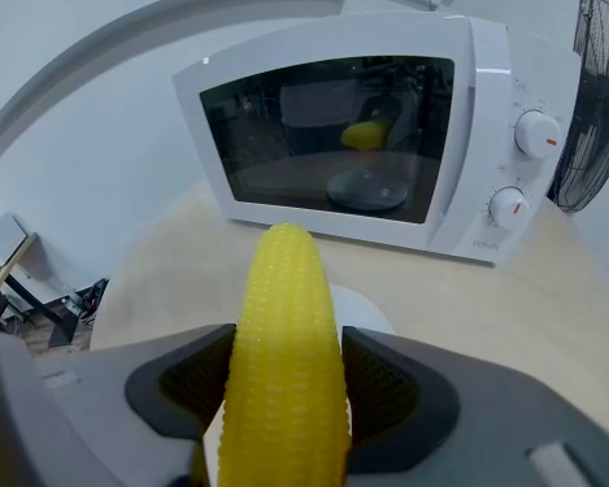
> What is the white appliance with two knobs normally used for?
Heating food
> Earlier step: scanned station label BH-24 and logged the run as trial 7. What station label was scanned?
The station label scanned was BH-24.
> please estimate depth for the microwave @ 331,140
Use m. Digits only.
0.188
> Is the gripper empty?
No, it is holding a yellow corn cob.
> Is the spot at 214,285 more than 0.44 m from where the picture was taken?
No.
> How far is the spot at 330,188 from where the picture was taken in m? Digits only.
0.229
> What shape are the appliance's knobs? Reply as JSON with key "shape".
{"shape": "round"}
